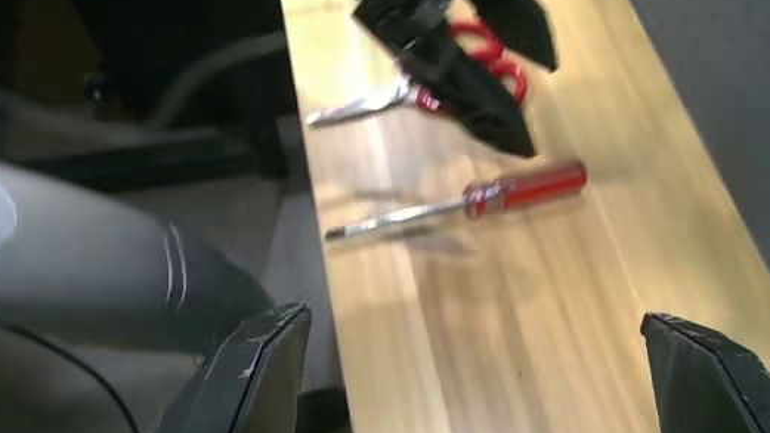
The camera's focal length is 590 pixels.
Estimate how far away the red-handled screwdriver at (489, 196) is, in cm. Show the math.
Real size ≈ 18.0 cm
Opposite edges: (327, 232), (585, 175)
Size in pixels = √((585 − 327)² + (232 − 175)²) = 264 px
Distance from the camera = focal length × real size ÷ size in pixels = 590 × 18.0 ÷ 264 = 40.2 cm
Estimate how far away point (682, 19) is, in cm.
43.7
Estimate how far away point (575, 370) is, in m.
0.357
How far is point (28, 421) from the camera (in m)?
0.921
